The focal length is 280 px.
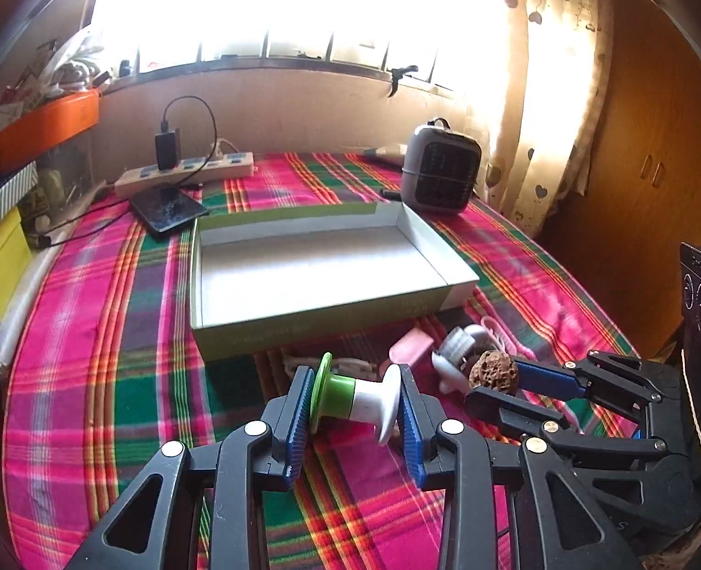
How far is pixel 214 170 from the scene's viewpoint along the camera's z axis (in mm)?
398

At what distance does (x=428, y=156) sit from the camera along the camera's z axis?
14.07 inches

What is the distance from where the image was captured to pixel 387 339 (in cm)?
22.1

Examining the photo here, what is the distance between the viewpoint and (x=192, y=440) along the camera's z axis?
0.134 m

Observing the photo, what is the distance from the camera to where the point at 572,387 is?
4.42 inches

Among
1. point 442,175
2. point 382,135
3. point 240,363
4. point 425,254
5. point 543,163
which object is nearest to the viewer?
point 240,363

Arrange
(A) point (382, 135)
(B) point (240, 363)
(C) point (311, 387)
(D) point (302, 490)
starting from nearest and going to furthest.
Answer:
1. (C) point (311, 387)
2. (D) point (302, 490)
3. (B) point (240, 363)
4. (A) point (382, 135)

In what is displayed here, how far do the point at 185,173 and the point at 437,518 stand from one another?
0.523m

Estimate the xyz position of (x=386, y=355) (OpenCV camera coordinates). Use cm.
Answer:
(2.7, 5.3, 20.9)

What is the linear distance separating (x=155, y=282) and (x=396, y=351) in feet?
0.739

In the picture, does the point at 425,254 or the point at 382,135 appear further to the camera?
the point at 382,135

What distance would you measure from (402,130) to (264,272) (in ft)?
1.958

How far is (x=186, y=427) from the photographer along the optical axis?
0.139m

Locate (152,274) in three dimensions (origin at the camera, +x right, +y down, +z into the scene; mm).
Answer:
(-196, -14, 232)

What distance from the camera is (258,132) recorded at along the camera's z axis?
53.3cm

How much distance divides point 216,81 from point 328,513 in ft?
2.220

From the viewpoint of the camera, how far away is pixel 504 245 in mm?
397

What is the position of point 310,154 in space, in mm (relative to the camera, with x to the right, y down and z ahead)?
(-86, -283, 567)

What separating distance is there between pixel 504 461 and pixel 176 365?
0.201 metres

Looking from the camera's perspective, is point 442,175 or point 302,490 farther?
point 442,175

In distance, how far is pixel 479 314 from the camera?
0.262 m

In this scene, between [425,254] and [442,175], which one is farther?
[442,175]

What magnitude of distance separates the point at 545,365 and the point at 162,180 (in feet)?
1.736
